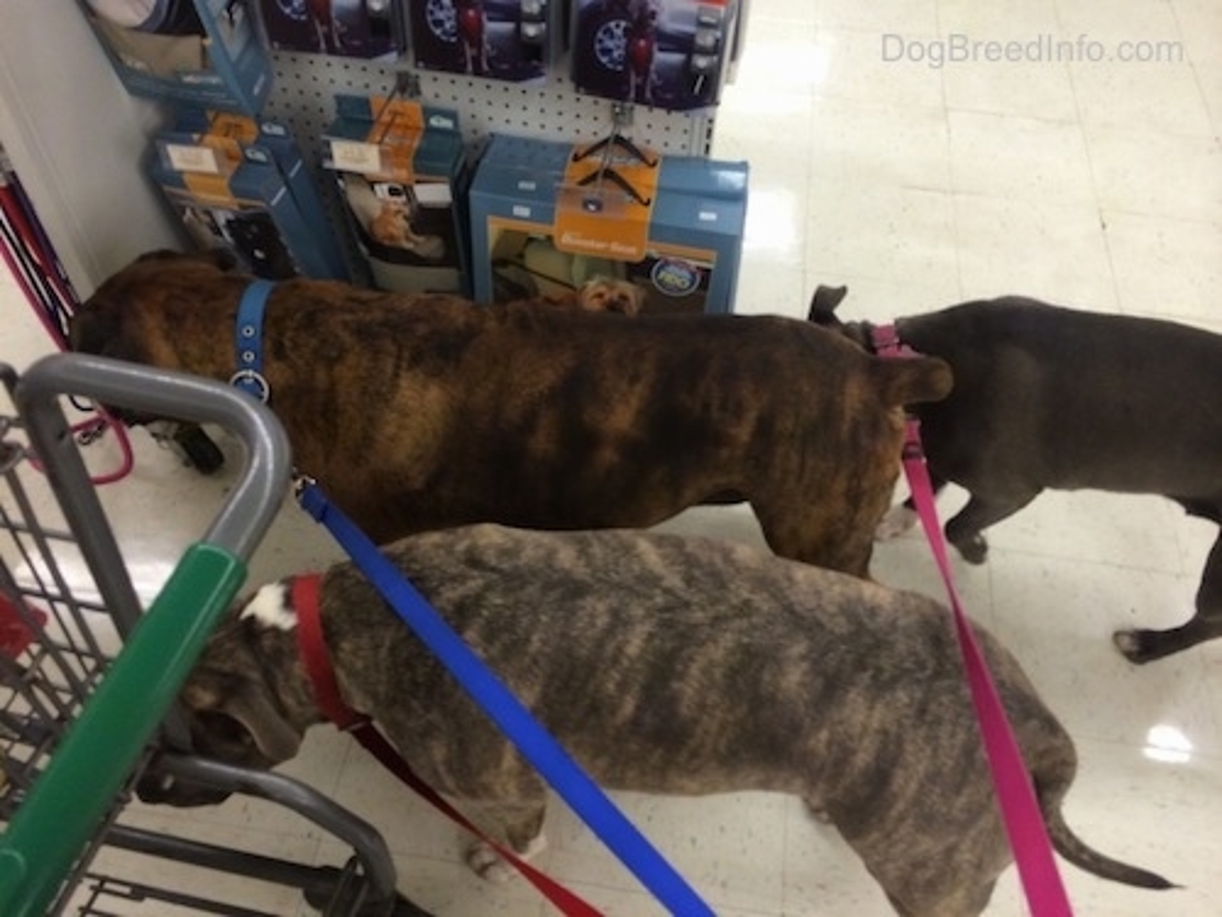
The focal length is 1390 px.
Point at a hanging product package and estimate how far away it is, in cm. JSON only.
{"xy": [402, 189], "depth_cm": 192.1}
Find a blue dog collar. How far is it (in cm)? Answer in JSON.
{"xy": [252, 341], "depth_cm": 158.4}
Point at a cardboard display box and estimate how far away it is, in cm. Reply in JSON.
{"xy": [607, 223], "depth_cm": 187.2}
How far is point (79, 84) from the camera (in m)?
1.745
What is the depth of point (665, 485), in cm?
163.4
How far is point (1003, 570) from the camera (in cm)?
200.0
